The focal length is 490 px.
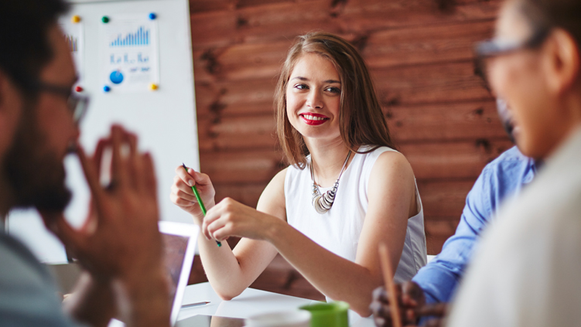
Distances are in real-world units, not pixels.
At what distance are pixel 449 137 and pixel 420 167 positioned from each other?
0.68 ft

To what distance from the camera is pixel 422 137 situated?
99.4 inches

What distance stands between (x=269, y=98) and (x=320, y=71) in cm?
124

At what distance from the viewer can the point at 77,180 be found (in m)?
2.38

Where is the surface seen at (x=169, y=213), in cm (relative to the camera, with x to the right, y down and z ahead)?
(-62, 26, 251)

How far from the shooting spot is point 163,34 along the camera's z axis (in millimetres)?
2592

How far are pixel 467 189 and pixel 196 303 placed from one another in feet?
5.31

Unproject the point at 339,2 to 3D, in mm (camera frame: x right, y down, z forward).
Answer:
(260, -857, 2623)

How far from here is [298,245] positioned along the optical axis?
1.11m

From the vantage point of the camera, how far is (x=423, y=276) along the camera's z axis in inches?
39.8

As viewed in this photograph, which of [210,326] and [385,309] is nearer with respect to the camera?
[385,309]

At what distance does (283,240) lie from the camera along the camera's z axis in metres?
1.10

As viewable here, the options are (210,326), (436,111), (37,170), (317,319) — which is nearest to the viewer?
(37,170)

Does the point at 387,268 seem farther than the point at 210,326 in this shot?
No

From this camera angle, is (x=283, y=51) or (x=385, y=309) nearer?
(x=385, y=309)

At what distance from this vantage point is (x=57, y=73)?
0.58 meters

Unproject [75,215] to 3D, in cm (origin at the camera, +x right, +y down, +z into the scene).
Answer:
(-105, 25, 241)

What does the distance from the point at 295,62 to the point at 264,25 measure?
3.98 feet

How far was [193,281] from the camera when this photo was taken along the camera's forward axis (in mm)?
2796

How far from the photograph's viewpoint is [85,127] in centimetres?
261

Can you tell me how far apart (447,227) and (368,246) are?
54.3 inches

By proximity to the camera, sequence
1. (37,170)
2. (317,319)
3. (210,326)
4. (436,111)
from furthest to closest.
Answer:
(436,111) → (210,326) → (317,319) → (37,170)

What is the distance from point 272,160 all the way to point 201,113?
516 millimetres
